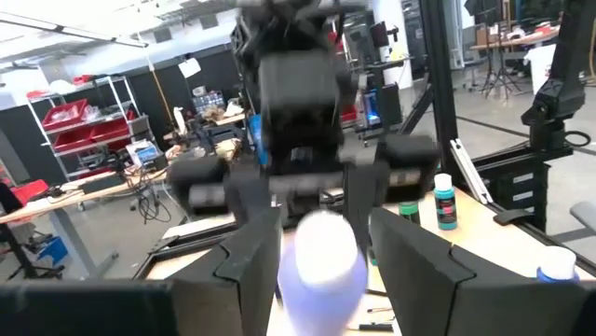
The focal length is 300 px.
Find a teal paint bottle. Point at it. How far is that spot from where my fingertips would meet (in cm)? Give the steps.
Where the fingertips would meet: pixel (328, 223), depth ≈ 11.0 cm
Teal paint bottle: pixel (443, 186), depth ≈ 52.2 cm
Ahead = object depth − fingertip depth = 52.2 − 11.0 = 41.2 cm
Right of the fingertips ≈ 23.9 cm
Down from the fingertips ≈ 0.8 cm
Distance = √(ahead² + right² + down²) = √(41.2² + 23.9² + 0.8²) = 47.6 cm
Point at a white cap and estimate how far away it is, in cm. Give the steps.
Pixel: (323, 241)
Edge pixels: (323, 210), (329, 291)
Apparent size = √((329 − 323)² + (291 − 210)²) = 81 px
True size ≈ 3.8 cm
Distance = focal length × true size ÷ apparent size = 300 × 3.8 ÷ 81 = 14.1 cm
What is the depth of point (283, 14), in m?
0.20
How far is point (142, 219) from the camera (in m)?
3.55
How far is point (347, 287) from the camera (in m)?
0.15
